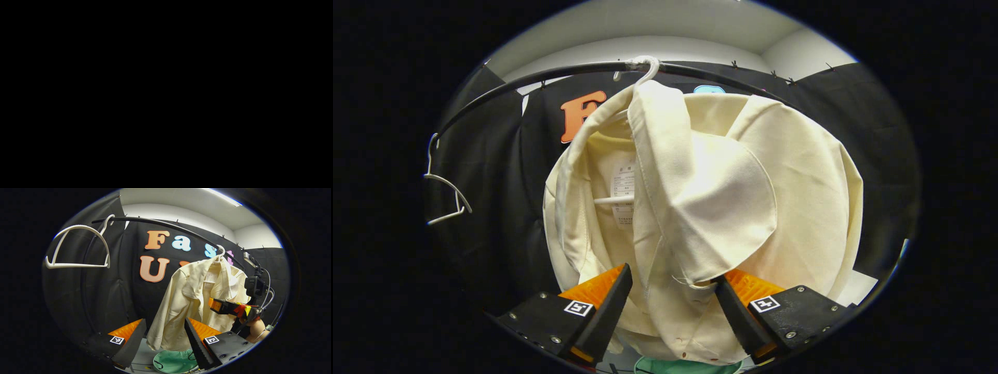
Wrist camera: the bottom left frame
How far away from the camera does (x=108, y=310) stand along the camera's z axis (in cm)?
65.3

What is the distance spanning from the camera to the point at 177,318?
1.129 ft

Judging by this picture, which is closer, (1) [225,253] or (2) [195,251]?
(1) [225,253]

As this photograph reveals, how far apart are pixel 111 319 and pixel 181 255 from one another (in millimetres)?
1114

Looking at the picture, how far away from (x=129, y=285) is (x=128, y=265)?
28.0 centimetres

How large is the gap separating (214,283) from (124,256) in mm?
939

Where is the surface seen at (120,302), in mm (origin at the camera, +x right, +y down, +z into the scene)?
(-531, 276, 842)

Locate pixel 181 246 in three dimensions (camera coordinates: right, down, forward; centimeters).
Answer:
(18.4, -45.2, 84.1)

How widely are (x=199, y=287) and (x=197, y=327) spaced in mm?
208

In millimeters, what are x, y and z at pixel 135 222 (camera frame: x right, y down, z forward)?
(-424, -948, 812)

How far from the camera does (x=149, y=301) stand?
0.960 m

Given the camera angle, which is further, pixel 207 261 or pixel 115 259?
pixel 115 259

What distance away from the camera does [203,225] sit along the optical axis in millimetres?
857

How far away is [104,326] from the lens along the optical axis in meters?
0.540

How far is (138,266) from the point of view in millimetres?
900

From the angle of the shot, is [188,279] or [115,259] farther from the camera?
[115,259]

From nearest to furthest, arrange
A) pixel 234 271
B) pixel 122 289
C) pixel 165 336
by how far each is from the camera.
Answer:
pixel 234 271, pixel 165 336, pixel 122 289

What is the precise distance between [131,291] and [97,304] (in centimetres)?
48.4

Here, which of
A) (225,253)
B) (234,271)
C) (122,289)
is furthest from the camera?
(122,289)

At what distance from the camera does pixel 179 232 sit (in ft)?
2.715

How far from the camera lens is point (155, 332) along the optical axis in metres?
0.371

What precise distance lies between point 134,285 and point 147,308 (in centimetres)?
36.5

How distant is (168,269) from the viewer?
882 millimetres
